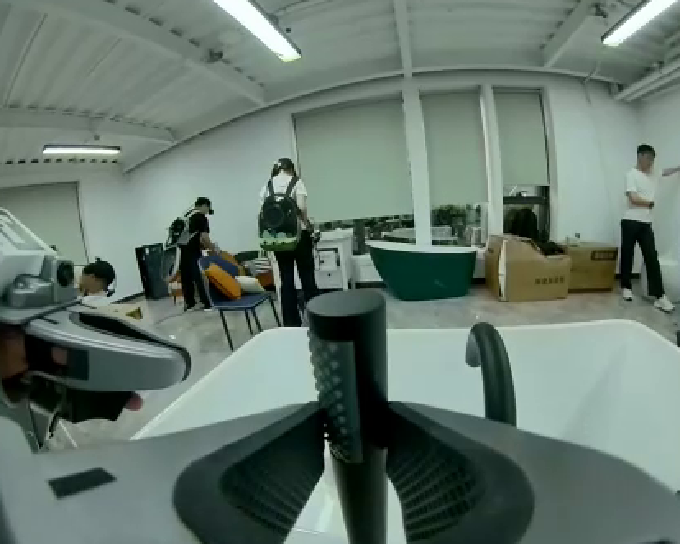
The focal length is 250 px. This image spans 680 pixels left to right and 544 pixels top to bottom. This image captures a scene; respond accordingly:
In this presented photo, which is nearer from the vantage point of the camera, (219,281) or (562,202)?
(219,281)

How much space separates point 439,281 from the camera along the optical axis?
244.1cm

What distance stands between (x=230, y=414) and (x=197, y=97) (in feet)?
11.513

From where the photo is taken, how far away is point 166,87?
84.40 inches

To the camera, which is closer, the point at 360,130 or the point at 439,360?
the point at 439,360

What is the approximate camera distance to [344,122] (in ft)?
9.549

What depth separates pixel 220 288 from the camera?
1.794 metres

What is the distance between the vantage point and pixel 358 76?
240.4cm

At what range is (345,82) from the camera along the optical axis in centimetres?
249.0

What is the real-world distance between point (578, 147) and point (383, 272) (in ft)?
9.473

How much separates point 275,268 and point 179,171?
239.1 centimetres

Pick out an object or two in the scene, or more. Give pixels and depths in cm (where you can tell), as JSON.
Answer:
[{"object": "backpack", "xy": [281, 235]}, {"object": "dark green bathtub", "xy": [421, 263], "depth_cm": 238.0}]

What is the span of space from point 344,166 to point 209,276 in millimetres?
2169

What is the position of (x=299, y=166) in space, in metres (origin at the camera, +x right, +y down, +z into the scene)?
(-0.553, -1.409, 3.198)

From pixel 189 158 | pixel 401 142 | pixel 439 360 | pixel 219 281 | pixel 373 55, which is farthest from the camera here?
pixel 189 158

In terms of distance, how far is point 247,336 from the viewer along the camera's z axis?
2.133m

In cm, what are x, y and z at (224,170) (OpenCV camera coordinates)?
(-170.4, -147.9, 335.9)

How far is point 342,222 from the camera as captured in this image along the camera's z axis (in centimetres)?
328.1
